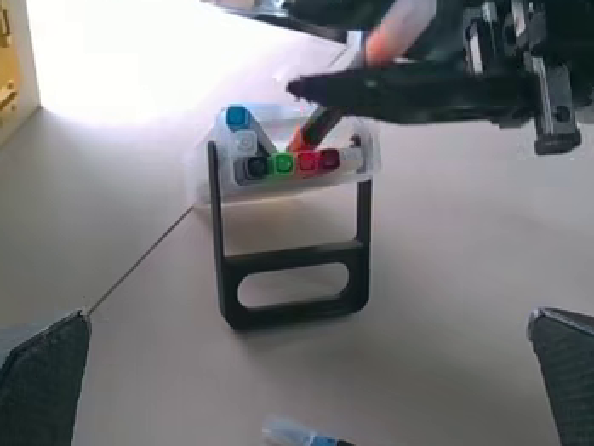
Work out how far the orange pen at [392, 33] is from the camera's viewpoint. (in mm)
Answer: 290 millimetres
Camera distance of the holder at [290, 261] (mm)?
Answer: 316 millimetres
Which of the surface at [137, 34] and the surface at [174, 271] is at the front, depth-wise?
Answer: The surface at [174, 271]
How far away from the viewer does the surface at [48, 409] sit (mm)?
Answer: 77 millimetres
Taking the surface at [404, 96] as the reference, how far behind it is the surface at [288, 283] in depth (mm)?
Answer: 85 millimetres
camera to the surface at [198, 317] distance pls
(in mm)
Answer: 324 millimetres
Let me know the depth of the surface at [271, 118]. (in mm)
Answer: 300 millimetres
How far off is the holder at [290, 261] from the orange pen at [392, 33] (mm)?
Answer: 108 millimetres
